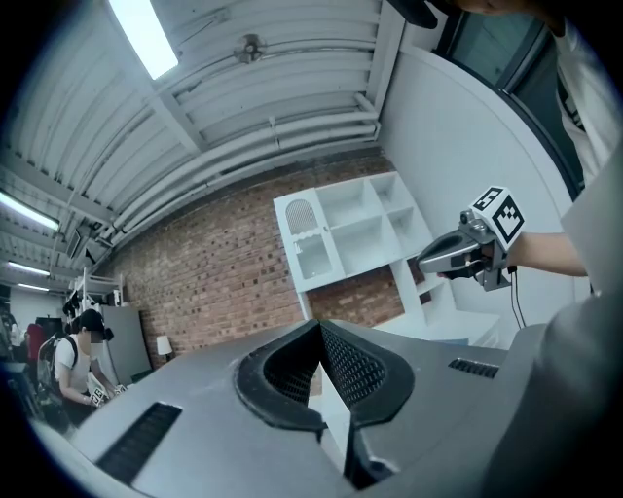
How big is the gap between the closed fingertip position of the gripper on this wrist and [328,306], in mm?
1093

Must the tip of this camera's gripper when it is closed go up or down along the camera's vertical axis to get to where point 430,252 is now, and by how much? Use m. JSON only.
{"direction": "up", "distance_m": 0.047}

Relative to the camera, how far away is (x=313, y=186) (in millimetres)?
1376

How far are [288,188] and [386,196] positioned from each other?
0.952 metres

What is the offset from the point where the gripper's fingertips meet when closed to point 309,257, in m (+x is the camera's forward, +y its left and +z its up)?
(0.788, 0.036, 0.001)

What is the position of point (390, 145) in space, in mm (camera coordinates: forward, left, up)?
(1331, -859, 1154)

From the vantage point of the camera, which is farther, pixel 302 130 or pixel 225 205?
pixel 225 205

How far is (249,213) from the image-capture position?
1337mm

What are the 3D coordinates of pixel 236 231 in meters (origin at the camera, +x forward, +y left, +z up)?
(1.300, 0.736, 0.169)

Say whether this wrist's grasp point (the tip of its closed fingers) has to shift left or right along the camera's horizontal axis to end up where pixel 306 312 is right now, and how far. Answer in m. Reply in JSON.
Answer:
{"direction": "left", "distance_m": 0.053}

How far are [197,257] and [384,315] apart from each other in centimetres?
182.5

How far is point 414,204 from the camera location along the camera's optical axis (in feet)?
3.165

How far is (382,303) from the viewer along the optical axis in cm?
110.2

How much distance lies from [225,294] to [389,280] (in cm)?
143.2

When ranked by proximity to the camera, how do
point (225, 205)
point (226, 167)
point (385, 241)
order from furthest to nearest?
point (225, 205)
point (226, 167)
point (385, 241)

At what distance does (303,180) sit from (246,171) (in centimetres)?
62.7

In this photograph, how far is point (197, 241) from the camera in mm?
1295

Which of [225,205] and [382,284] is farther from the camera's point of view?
[225,205]

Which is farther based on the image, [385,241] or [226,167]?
[226,167]

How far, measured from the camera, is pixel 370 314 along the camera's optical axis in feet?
3.568

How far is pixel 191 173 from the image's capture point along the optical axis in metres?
1.153

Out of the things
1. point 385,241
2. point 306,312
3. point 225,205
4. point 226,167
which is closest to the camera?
point 306,312

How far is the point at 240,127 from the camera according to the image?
1.177 m

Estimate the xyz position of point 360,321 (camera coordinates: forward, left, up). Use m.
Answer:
(1.079, -0.376, -0.584)

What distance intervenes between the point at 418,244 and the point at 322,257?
79.7cm

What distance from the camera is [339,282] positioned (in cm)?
115.7

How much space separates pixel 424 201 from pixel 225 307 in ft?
6.895
